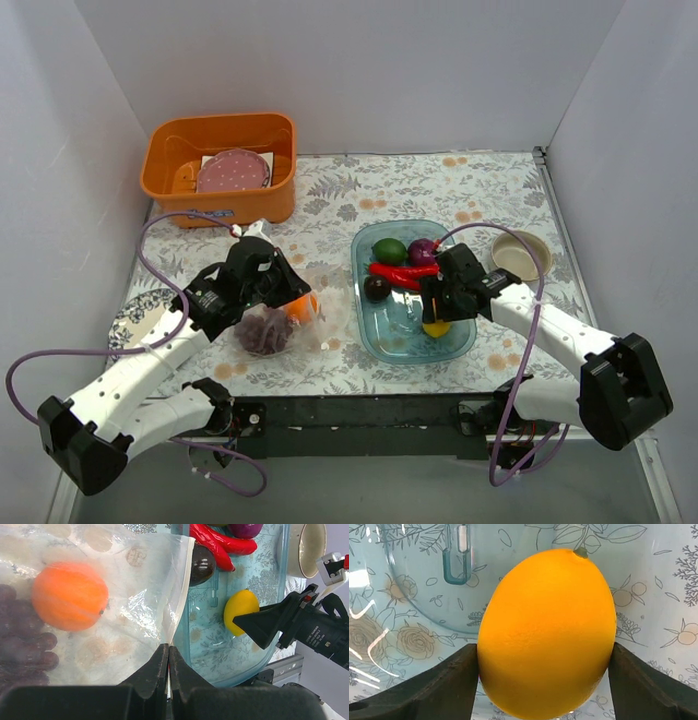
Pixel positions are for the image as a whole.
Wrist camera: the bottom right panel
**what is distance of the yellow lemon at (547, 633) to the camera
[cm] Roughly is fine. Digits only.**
12

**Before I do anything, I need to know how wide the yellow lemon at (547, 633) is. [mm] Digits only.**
58

